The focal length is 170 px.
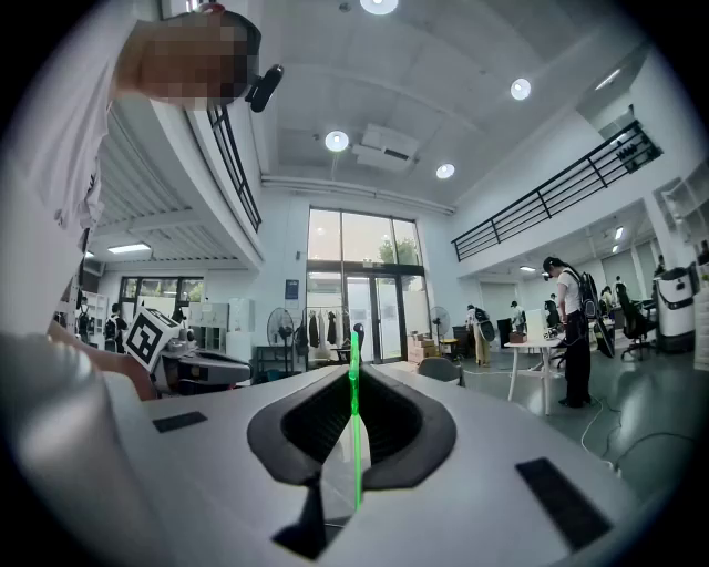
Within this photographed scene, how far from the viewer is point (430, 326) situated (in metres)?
4.33

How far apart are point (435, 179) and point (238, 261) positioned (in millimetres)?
5953

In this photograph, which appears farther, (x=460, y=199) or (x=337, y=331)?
(x=460, y=199)

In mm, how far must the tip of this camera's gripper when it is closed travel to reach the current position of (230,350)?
3423

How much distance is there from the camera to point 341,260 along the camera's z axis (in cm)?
418.9

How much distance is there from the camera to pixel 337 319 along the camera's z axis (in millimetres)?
3537

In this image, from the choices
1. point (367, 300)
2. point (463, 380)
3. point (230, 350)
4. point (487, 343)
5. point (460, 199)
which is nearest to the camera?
point (463, 380)

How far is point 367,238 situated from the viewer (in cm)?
461.5

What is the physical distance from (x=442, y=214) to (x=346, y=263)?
394.3 cm

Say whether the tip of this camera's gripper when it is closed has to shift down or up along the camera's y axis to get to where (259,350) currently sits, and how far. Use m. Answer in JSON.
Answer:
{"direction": "down", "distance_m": 1.281}

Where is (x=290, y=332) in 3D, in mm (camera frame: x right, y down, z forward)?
(-1032, 808, 2490)

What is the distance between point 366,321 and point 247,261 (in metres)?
2.91

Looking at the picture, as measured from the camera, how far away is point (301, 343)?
3.17m

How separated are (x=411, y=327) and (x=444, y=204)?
4.29 m

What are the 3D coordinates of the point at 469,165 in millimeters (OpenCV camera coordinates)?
(3309, -3409, 3781)

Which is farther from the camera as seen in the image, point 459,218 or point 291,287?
point 459,218

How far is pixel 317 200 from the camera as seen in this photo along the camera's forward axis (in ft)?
14.06

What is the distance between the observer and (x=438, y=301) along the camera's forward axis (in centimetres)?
429.8

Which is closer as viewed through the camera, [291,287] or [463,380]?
[463,380]

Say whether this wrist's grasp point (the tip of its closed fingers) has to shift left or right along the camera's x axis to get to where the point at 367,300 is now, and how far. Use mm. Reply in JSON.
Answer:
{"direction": "right", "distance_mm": 284}

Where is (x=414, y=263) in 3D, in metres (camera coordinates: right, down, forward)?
(1.748, -0.557, 4.828)

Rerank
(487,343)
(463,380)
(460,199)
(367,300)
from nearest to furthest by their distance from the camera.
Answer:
(463,380)
(487,343)
(367,300)
(460,199)

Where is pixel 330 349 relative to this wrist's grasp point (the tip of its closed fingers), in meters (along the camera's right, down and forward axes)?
(-0.497, 1.287, 3.055)

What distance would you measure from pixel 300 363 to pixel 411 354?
8.412ft

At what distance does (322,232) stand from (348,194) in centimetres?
129.0

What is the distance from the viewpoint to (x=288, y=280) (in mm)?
3516

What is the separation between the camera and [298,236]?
384.6cm
